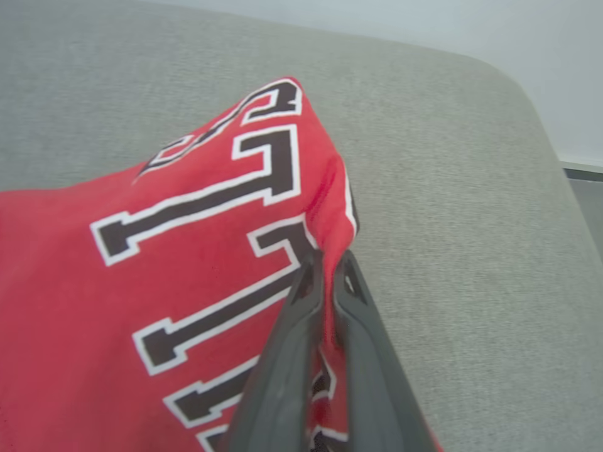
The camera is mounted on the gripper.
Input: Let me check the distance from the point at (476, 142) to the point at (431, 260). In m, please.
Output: Approximately 0.126 metres.
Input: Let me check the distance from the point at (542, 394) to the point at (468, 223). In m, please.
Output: Approximately 0.117 metres.
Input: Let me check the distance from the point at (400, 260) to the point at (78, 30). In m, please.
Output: Approximately 0.278 metres.
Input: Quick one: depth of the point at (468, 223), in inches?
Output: Approximately 8.0 inches.
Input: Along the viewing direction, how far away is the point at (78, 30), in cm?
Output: The depth is 24.2 centimetres.
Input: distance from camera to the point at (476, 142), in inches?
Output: It's roughly 9.7 inches from the lens.
